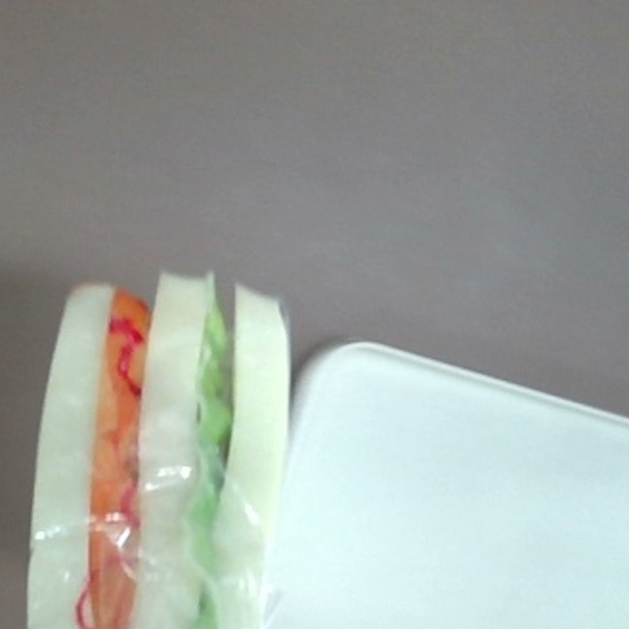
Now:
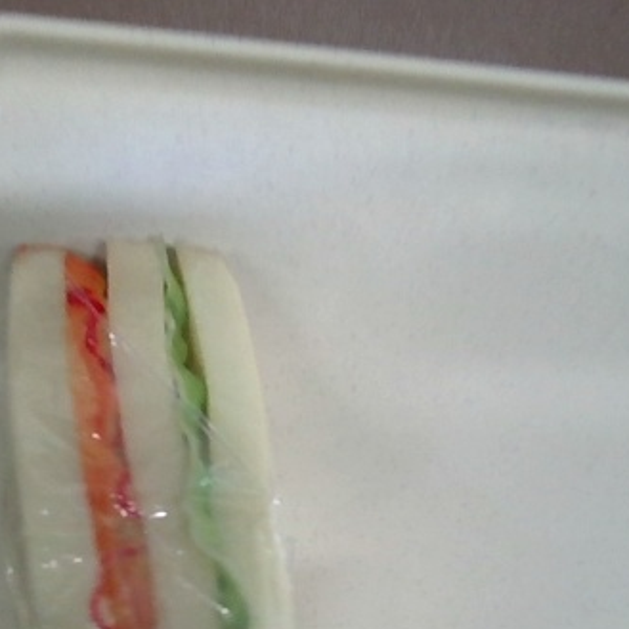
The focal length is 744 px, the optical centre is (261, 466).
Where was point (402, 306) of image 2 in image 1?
[475, 460]
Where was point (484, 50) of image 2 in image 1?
[524, 377]
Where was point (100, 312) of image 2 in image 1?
moved
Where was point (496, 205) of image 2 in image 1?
[517, 430]
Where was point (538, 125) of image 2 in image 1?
[538, 405]
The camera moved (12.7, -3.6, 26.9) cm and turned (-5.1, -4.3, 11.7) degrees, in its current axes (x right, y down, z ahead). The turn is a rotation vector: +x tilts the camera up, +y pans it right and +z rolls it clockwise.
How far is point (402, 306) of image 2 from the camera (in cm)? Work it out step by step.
Match in image 1: (475, 460)
Lens distortion: small
With the camera's turn undone = (475, 460) rotated by (5.1, 4.3, -11.7) degrees = (526, 342)
Shift in x = 526 - 402 = 124 px
Pixels from centre = 526 - 261 = 265 px
Depth = (focal length * move right - pixels from centre * move ahead) / shift = (744 * 12.7 - 265 * 26.9) / 124 = (9448.8 - 7128.5) / 124 = 2320.3 / 124 = 18.7 cm
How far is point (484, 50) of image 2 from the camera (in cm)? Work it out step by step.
Match in image 1: (524, 377)
Lens distortion: small
With the camera's turn undone = (524, 377) rotated by (5.1, 4.3, -11.7) degrees = (562, 245)
Shift in y = 245 - 50 = 195 px
Pixels from centre = 245 - 466 = -221 px
Depth = (focal length * move down - pixels from centre * move ahead) / shift = (744 * (-3.6) - (-221) * 26.9) / 195 = (-2678.4 - (-5944.9)) / 195 = 3266.5 / 195 = 16.8 cm
